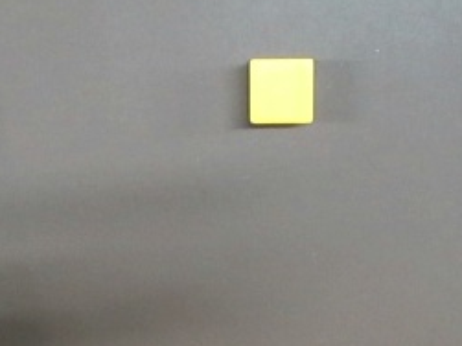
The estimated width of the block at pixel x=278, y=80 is 5.0 cm.
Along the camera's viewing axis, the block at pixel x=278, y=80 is 55.6 cm out.
